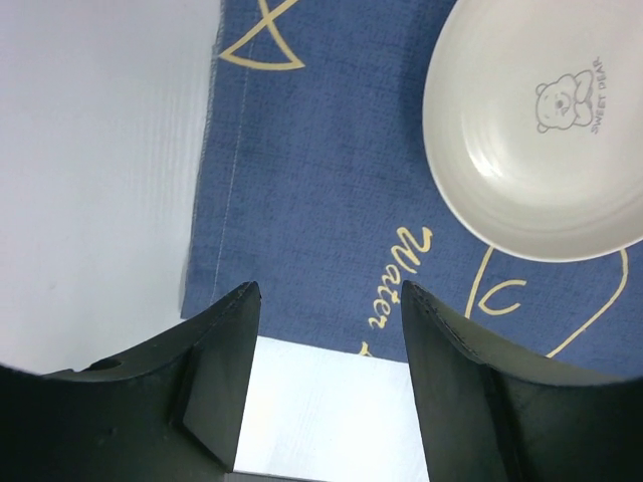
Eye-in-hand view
> Assuming the cloth at column 319, row 206 stays put, should the plate at column 532, row 109 be carried down or up in the picture to reach it?
down
> With the plate at column 532, row 109 as the goal, is the required motion of the cloth at column 319, row 206 to the left or to the right in the image?
right
